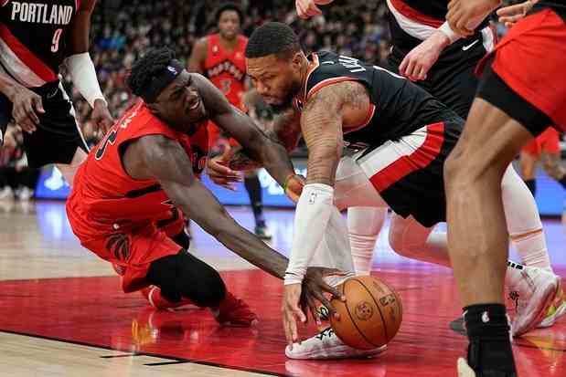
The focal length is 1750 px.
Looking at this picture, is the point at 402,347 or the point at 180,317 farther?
the point at 180,317

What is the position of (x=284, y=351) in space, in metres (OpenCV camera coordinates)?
(0.01, 0.68, 7.22)

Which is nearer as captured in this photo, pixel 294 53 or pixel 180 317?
pixel 294 53

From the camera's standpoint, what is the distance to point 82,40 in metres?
10.4

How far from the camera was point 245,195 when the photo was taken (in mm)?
27758

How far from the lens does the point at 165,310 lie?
9.42 m

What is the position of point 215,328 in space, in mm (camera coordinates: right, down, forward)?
(-327, 677, 8467)

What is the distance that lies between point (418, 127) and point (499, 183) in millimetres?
2783

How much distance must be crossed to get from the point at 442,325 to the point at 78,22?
3090mm

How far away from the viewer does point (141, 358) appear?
22.7ft

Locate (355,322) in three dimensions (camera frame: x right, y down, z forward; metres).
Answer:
(0.28, 0.52, 6.78)

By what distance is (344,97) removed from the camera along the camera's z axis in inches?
287

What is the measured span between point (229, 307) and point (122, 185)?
0.78m

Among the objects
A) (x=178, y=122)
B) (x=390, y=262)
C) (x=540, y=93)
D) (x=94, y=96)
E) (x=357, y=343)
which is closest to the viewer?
(x=540, y=93)

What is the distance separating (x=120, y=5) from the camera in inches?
1941

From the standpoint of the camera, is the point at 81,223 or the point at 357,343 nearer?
the point at 357,343

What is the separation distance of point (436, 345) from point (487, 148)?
2673mm

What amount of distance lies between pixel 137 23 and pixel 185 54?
6.47m

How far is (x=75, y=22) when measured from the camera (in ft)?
33.5

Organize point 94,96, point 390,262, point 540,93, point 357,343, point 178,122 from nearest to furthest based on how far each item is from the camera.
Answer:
point 540,93
point 357,343
point 178,122
point 94,96
point 390,262

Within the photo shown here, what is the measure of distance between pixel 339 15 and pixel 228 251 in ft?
77.9

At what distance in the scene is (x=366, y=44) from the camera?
35.0 meters

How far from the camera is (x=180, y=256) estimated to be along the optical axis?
28.2 feet
